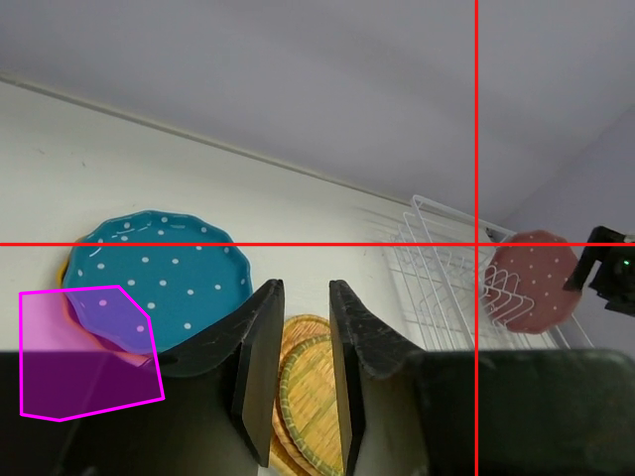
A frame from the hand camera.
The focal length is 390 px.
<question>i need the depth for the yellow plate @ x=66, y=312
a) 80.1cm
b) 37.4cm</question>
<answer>b</answer>
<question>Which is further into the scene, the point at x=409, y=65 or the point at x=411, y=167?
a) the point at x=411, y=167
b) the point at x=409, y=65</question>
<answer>a</answer>
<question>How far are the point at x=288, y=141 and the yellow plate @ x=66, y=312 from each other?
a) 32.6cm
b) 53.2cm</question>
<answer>b</answer>
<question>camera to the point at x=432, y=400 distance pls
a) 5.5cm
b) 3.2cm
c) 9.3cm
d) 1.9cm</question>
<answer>b</answer>
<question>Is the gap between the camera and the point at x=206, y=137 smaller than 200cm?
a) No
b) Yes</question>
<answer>b</answer>
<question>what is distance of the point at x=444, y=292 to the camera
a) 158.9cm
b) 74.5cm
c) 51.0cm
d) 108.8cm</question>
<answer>b</answer>
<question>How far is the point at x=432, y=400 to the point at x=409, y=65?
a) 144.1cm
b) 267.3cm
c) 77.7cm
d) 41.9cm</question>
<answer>c</answer>
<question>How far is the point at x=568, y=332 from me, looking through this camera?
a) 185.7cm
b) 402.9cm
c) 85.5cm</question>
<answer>c</answer>
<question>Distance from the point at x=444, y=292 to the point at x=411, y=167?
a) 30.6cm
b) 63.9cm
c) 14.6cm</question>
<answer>a</answer>
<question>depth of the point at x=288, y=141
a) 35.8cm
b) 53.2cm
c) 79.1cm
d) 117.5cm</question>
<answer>c</answer>
